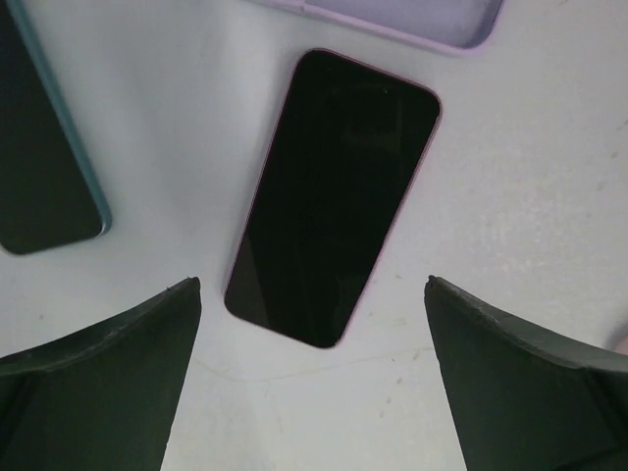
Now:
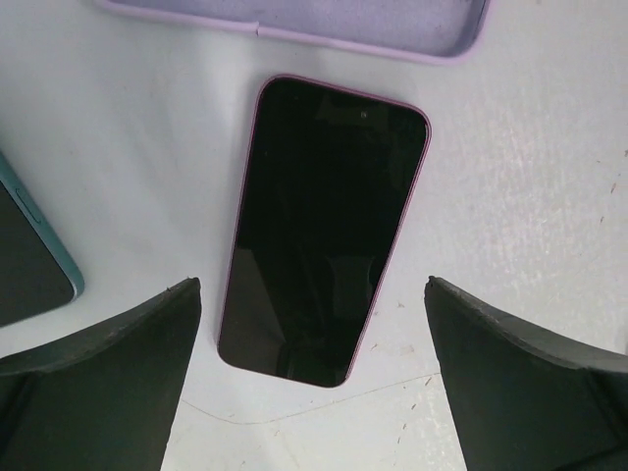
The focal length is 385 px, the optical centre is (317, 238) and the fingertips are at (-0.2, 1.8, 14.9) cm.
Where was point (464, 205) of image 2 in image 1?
[465, 187]
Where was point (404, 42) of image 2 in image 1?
[427, 32]
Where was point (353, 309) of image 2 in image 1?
[354, 274]
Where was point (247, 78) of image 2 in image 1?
[287, 49]
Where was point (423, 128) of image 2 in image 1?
[435, 108]
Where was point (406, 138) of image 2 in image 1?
[420, 117]
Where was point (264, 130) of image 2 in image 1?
[296, 97]
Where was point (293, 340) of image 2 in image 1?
[295, 298]
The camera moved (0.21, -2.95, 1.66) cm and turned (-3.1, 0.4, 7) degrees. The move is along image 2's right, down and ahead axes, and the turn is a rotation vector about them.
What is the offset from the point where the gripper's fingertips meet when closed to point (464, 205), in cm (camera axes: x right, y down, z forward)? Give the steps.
Match in image 1: (465, 187)
Lens distortion: small
Without the rotation = (465, 187) rotated by (3.1, -0.4, -7) degrees = (455, 148)
Shift in y = 148 - 205 = -57 px
Pixels from centre = 148 - 238 = -90 px
Depth = (focal length * move down - pixels from centre * move ahead) / shift = (385 * (-2.95) - (-90) * 1.66) / (-57) = (-1135.75 - (-149.4)) / (-57) = -986.35 / (-57) = 17.3 cm
Right of the camera = (x - centre x) * depth / focal length = (464 - 317) * 17.3 / 385 = 6.6 cm
Down from the camera = (y - centre y) * depth / focal length = (205 - 238) * 17.3 / 385 = -1.5 cm
From the fingertips = (right, down, depth) - fingertips = (6.6, -1.5, 17.3) - (-0.2, 1.8, 14.9) = (6.8, -3.3, 2.4) cm
Is that point where the fingertips would close? no
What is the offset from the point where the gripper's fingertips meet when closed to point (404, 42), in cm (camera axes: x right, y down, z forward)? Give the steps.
Match in image 1: (427, 32)
Lens distortion: small
Without the rotation = (427, 32) rotated by (3.1, -0.4, -7) degrees = (400, -7)
Shift in y = -7 - 42 = -49 px
Pixels from centre = -7 - 238 = -245 px
Depth = (focal length * move down - pixels from centre * move ahead) / shift = (385 * (-2.95) - (-245) * 1.66) / (-49) = (-1135.75 - (-406.7)) / (-49) = -729.05 / (-49) = 14.9 cm
Right of the camera = (x - centre x) * depth / focal length = (404 - 317) * 14.9 / 385 = 3.4 cm
Down from the camera = (y - centre y) * depth / focal length = (42 - 238) * 14.9 / 385 = -7.6 cm
From the fingertips = (right, down, depth) - fingertips = (3.4, -7.6, 14.9) - (-0.2, 1.8, 14.9) = (3.6, -9.4, 0.0) cm
Is that point where the fingertips would close? no
